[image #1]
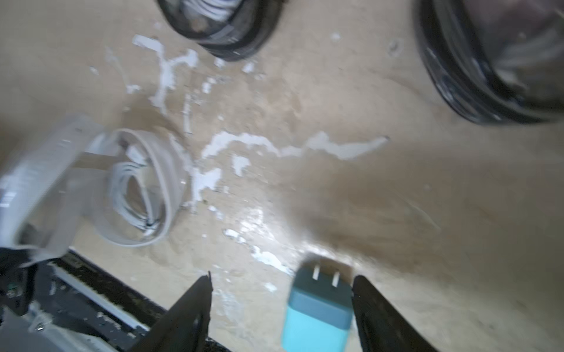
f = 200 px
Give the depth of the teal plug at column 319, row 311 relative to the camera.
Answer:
12.3 cm.
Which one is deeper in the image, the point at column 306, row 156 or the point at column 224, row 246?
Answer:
The point at column 224, row 246.
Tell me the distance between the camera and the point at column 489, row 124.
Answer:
11.2 cm.
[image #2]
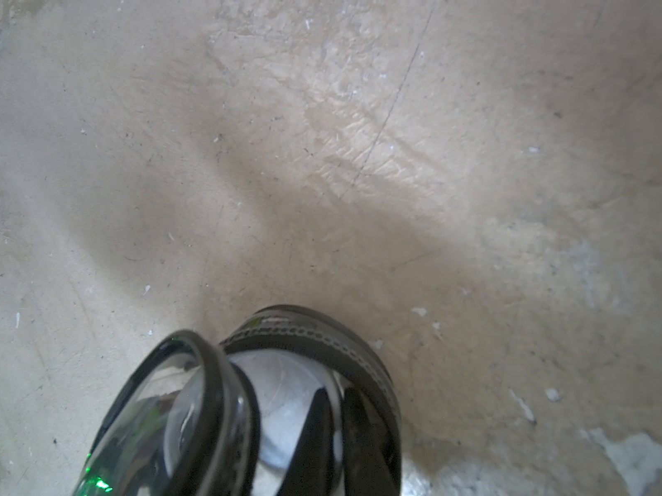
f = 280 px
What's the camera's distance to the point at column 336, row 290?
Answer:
11.1 cm.
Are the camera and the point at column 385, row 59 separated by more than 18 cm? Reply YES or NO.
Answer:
NO.
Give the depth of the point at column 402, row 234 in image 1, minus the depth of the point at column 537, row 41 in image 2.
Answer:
3.7 cm.
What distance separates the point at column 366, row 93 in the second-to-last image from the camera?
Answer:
13.1 cm.
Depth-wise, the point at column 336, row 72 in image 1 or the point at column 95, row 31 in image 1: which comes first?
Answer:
The point at column 336, row 72 in image 1.
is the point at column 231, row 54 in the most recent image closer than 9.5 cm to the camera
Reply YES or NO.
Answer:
NO.
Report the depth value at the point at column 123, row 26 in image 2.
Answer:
15.2 cm.
